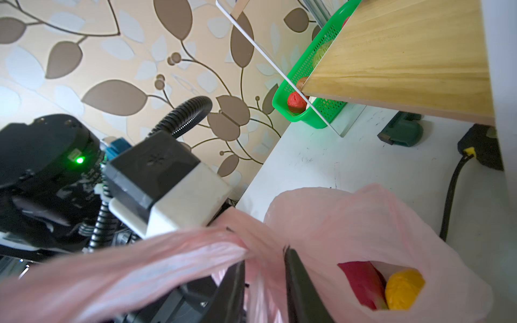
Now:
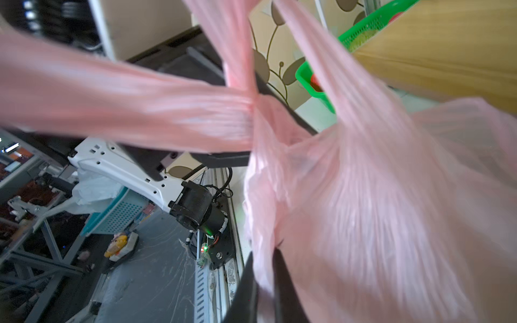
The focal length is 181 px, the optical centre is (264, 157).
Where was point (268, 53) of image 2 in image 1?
[242, 94]
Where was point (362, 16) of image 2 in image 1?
[317, 29]
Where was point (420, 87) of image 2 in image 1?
[371, 100]
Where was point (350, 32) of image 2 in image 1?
[310, 48]
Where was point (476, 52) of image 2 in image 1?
[411, 52]
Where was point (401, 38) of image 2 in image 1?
[346, 52]
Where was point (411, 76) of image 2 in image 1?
[362, 90]
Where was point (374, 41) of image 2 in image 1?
[325, 60]
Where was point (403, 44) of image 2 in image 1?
[349, 58]
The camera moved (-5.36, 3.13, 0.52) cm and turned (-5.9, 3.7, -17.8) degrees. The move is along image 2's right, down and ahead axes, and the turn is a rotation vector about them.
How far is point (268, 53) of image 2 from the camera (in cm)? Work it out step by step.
Same point in image 1: (242, 94)
Lens distortion: small, but non-square pixels can throw off triangulation
Depth by eye: about 61.4 cm
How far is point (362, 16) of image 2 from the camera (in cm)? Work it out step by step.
Same point in image 1: (317, 29)
Lens distortion: small, but non-square pixels can throw off triangulation
Depth by eye: about 64.9 cm
